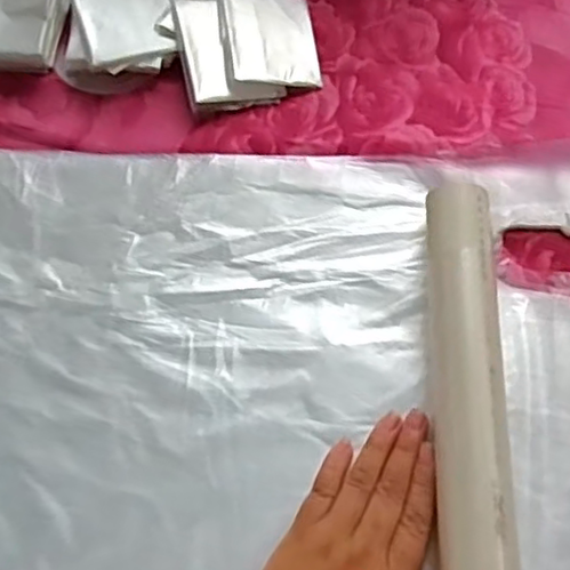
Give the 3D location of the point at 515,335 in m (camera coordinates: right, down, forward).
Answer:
(0.137, 0.030, 0.436)

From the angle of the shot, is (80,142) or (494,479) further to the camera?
(80,142)

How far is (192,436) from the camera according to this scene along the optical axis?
1.431ft

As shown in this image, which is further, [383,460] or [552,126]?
[552,126]

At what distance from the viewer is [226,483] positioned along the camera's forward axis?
1.393ft

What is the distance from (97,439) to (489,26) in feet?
1.238

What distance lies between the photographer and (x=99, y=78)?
0.517 metres

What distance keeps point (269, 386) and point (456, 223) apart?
14.3cm

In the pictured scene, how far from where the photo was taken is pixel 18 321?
469mm

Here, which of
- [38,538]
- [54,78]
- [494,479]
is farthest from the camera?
[54,78]

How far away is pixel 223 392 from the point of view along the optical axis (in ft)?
1.448

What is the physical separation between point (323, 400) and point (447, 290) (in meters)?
0.094

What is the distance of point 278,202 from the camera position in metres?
0.480

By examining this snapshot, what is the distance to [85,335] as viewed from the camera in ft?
1.520

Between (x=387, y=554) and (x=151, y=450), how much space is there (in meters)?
0.139

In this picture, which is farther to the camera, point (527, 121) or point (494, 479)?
point (527, 121)

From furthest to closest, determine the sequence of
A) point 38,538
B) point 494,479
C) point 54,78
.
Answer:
1. point 54,78
2. point 38,538
3. point 494,479

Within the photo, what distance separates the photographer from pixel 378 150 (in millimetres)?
490

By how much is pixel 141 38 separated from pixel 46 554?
0.315 m

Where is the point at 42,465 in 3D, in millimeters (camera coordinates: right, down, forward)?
(-125, 92, 437)

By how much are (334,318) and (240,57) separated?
190mm

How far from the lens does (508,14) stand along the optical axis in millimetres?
523

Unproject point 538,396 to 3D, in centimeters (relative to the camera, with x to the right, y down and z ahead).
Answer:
(14.5, 6.4, 42.2)
